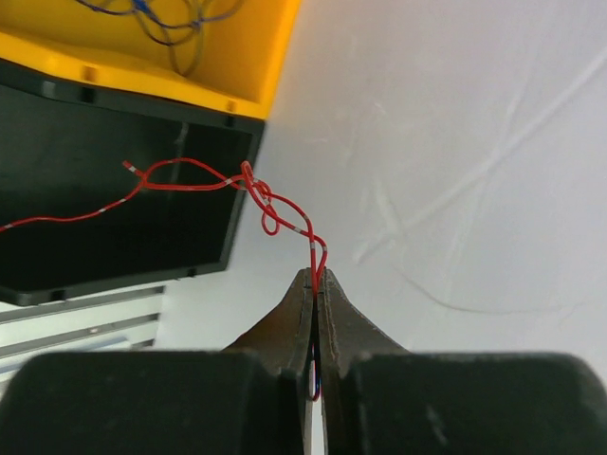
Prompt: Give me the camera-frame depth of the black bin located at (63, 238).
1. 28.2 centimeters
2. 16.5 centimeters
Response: 1

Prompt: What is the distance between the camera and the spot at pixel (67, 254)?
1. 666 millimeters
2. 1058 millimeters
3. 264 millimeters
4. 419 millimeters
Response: 3

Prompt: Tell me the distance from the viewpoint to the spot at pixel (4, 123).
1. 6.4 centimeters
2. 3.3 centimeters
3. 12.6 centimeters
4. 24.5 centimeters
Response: 4

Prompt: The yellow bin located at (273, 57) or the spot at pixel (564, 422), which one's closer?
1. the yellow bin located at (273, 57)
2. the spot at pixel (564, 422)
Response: 2

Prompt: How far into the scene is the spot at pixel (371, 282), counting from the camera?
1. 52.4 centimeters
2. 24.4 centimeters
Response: 2

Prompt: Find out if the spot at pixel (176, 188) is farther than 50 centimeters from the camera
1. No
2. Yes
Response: 1

